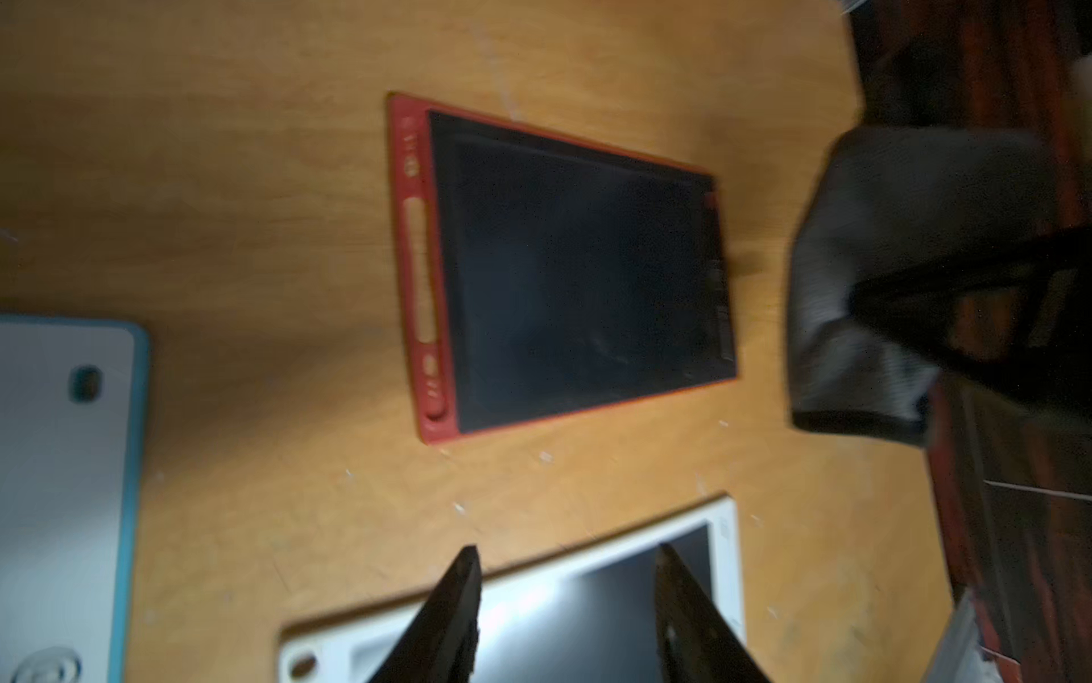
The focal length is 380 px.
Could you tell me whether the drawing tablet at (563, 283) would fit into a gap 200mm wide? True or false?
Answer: True.
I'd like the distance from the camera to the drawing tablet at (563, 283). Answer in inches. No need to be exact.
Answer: 8in.
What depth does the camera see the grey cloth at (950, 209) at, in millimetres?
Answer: 167mm.
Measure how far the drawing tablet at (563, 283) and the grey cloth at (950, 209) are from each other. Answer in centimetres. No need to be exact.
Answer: 18cm.
